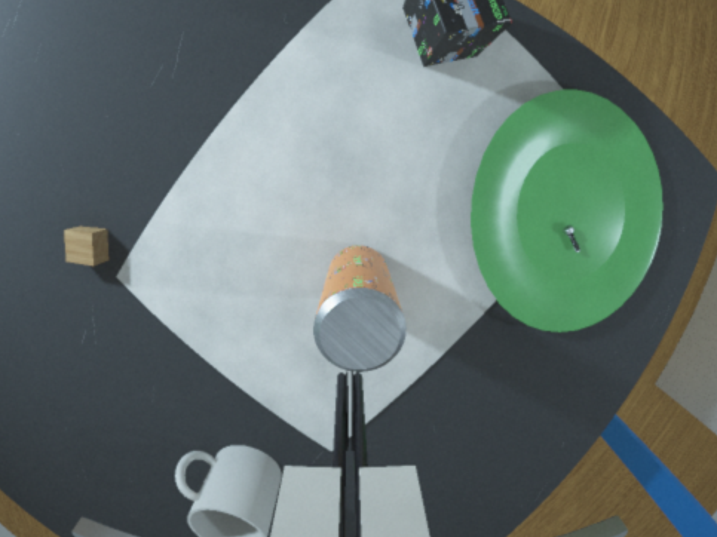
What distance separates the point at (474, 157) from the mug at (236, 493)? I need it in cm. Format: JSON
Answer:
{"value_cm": 40.3}
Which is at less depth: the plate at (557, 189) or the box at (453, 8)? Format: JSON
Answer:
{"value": "box"}
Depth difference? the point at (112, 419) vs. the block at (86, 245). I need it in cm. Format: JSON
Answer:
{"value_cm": 8.7}
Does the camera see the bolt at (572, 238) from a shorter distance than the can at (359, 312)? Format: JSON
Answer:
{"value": false}
